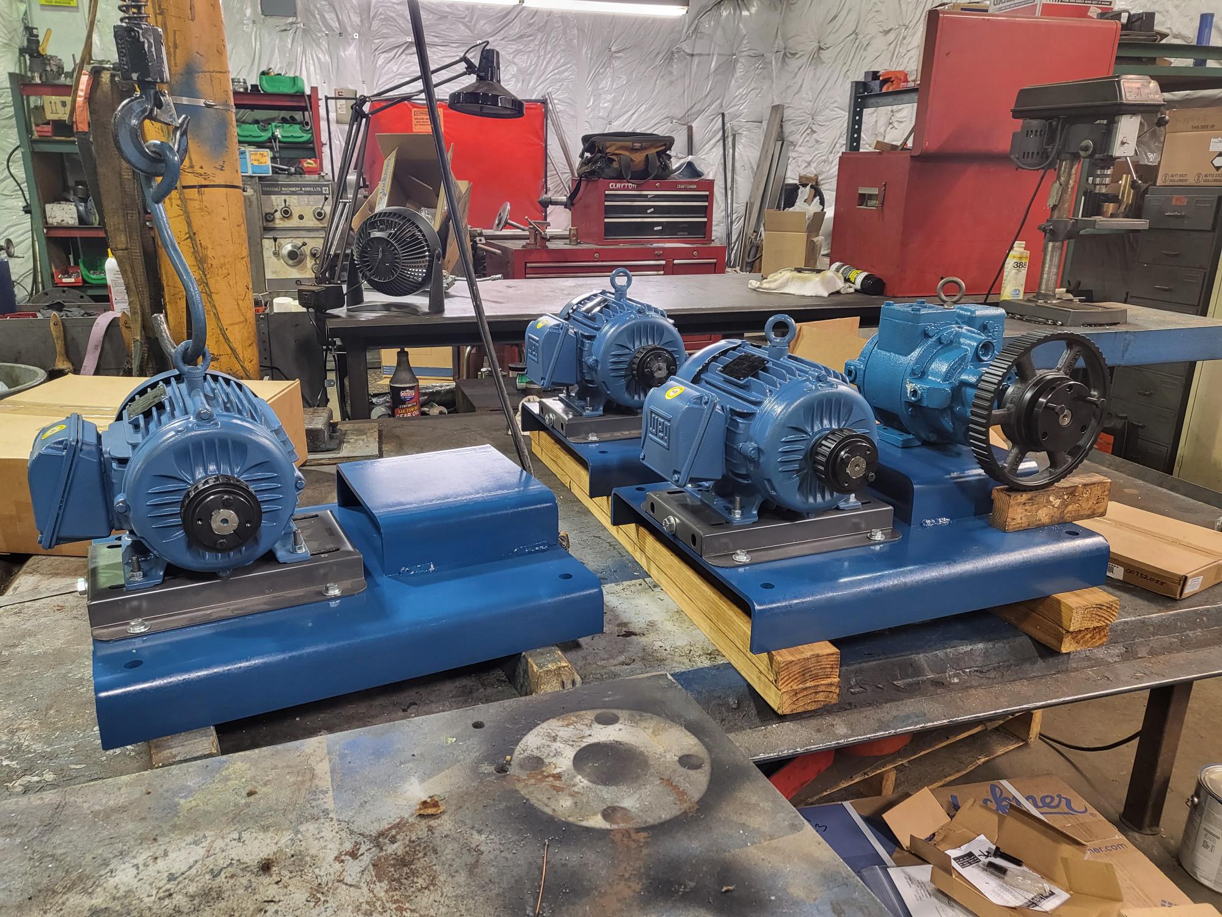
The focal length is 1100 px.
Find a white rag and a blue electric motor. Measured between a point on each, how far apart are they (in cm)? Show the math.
White rag: pixel (800, 282), depth ≈ 293.4 cm
Blue electric motor: pixel (173, 478), depth ≈ 127.5 cm
Gap in the image plane ≈ 112.5 cm
Depth gap = 293.4 − 127.5 = 165.9 cm
Total distance = √(gap in the image plane² + depth gap²) = √(112.5² + 165.9²) = 200.4 cm
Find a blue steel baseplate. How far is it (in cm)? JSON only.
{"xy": [379, 618], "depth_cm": 132.1}
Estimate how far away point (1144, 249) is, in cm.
340.6
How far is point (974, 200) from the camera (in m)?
2.723
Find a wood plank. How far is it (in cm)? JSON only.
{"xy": [709, 604], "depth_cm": 144.2}
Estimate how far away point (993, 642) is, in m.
1.504
